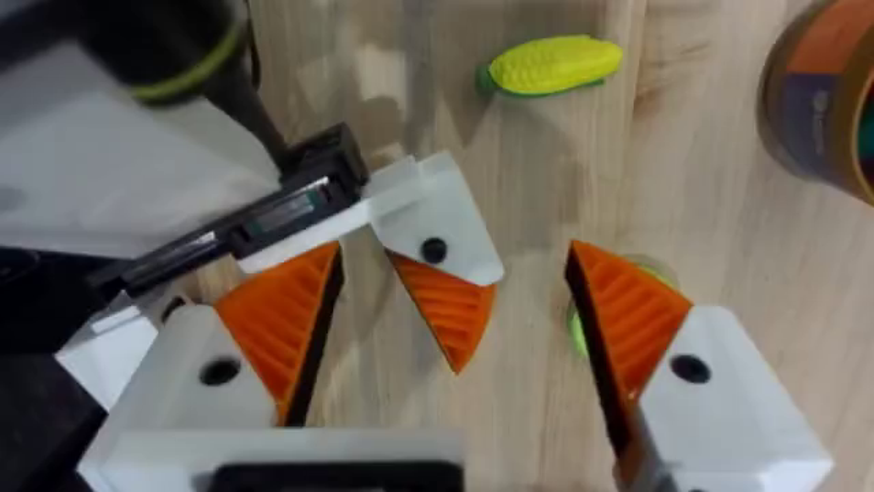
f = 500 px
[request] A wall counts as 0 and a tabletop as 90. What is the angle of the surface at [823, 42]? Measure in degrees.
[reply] ~4 deg.
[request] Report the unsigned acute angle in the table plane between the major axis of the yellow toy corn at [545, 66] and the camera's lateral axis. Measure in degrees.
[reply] ~6 deg.
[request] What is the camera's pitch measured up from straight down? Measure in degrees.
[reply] ~24 deg.
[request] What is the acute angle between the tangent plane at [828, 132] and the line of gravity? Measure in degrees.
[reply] ~5 deg.
